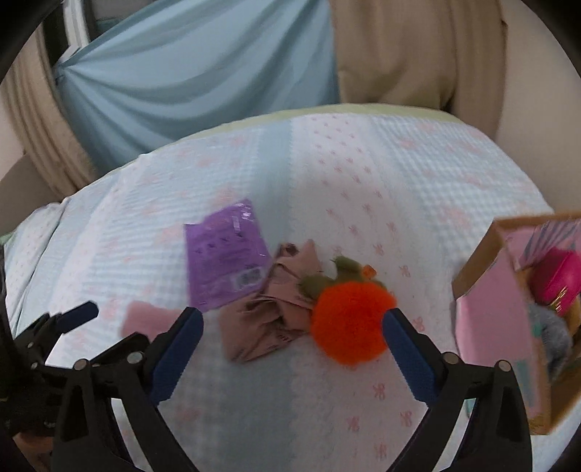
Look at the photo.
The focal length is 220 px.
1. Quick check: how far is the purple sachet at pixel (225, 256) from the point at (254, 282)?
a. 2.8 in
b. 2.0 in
b. 2.0 in
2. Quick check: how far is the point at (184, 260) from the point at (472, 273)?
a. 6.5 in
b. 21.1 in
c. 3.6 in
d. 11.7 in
d. 11.7 in
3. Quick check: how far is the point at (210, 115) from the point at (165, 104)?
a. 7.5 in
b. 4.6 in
a. 7.5 in
